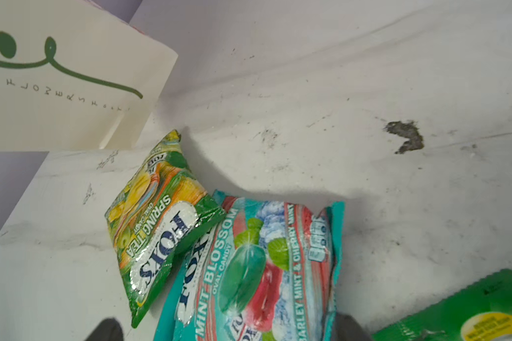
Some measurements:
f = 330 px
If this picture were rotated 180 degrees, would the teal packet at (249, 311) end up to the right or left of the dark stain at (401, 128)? right
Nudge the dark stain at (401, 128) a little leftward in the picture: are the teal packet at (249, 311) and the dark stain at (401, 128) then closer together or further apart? closer together
